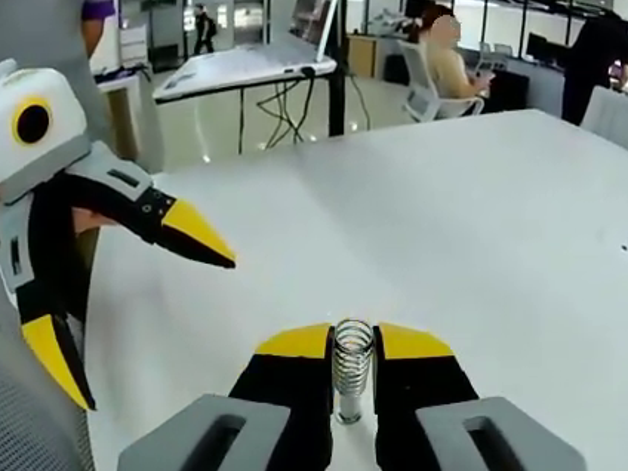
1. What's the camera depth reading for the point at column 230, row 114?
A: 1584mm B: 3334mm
B
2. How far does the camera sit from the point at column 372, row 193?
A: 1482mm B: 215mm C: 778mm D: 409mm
D
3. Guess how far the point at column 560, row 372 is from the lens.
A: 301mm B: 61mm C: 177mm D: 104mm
C
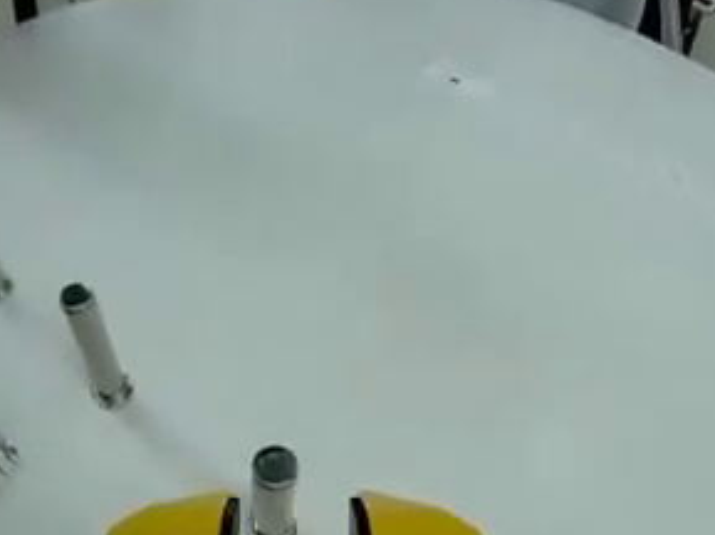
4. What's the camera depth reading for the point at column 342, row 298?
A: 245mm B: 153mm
A
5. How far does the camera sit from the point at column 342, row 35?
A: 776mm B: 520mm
B
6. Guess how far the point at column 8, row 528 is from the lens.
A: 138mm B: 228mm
A
